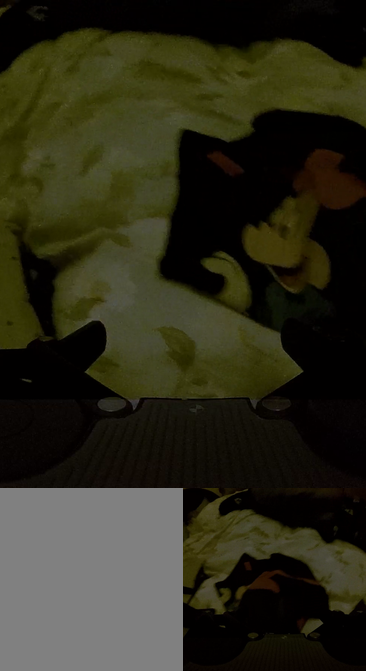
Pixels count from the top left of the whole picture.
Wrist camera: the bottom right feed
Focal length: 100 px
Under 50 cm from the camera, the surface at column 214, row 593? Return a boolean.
true
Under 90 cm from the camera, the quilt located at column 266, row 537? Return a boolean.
true
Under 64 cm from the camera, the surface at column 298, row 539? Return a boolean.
true
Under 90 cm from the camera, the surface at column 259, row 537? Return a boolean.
true
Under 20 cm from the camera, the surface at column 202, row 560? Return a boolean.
false
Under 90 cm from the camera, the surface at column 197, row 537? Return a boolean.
true
